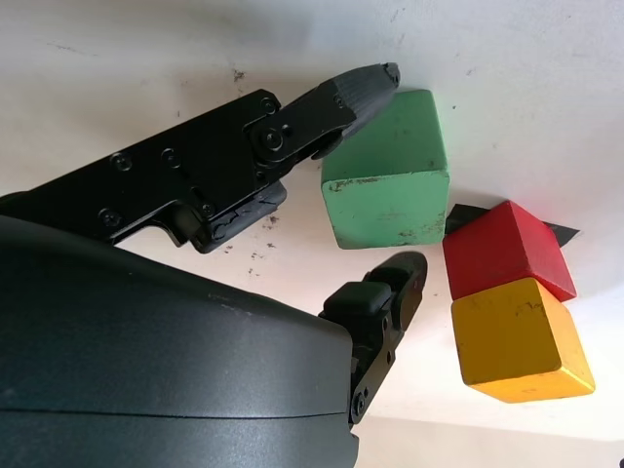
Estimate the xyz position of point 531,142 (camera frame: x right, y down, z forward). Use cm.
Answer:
(10.3, -4.5, 18.5)

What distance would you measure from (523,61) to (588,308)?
260mm

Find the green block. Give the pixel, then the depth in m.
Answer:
(385, 175), 0.141 m

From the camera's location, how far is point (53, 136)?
0.194 m

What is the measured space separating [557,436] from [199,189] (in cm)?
99.3

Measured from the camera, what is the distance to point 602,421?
669 mm

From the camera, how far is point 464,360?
0.196 metres

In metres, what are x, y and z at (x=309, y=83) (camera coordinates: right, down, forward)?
(-0.005, -0.065, 0.165)

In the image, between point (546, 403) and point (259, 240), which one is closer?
point (259, 240)

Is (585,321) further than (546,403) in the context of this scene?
No

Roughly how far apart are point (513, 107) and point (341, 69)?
7.9 cm

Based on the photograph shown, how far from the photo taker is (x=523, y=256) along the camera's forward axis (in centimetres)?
19.3

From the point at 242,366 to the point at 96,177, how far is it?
0.152 feet

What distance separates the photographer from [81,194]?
73mm

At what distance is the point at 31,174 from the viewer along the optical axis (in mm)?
217

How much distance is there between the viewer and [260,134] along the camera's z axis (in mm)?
91

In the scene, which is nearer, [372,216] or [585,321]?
[372,216]

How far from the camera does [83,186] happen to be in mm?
73
